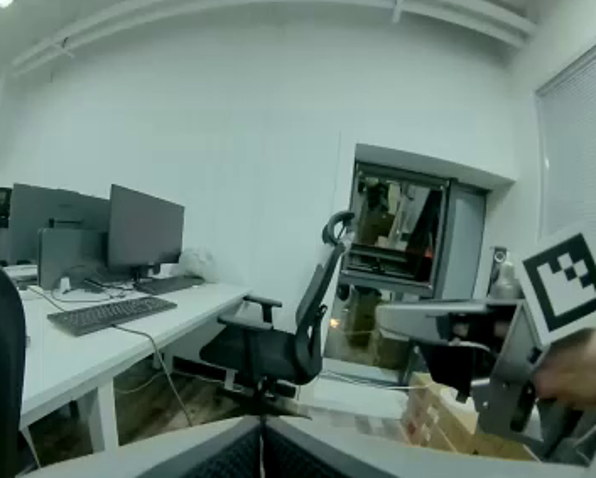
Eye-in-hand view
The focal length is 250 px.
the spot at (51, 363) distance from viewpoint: 12.1 inches
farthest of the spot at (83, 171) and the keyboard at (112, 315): The spot at (83, 171)
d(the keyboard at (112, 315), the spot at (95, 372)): 11.0 inches
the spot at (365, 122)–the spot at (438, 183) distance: 28.7 inches
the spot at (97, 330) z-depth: 19.7 inches
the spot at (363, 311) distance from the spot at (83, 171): 110.7 inches
